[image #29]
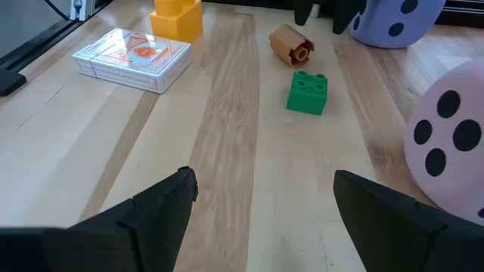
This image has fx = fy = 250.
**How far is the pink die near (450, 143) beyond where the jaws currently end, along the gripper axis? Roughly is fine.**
0.04 meters.

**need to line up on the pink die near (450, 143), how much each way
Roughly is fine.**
Right 0.11 meters, then up 0.00 meters.

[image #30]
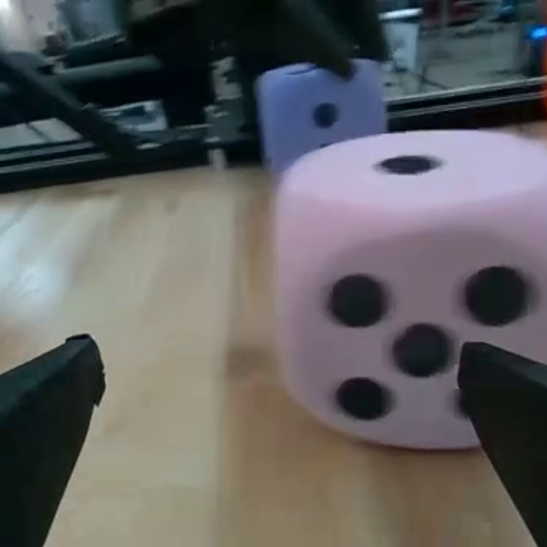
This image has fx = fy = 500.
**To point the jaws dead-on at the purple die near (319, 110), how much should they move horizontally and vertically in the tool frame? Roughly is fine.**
Right 0.04 meters, then up 0.04 meters.

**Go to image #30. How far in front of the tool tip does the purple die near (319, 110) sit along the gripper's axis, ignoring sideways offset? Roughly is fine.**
0.25 meters.

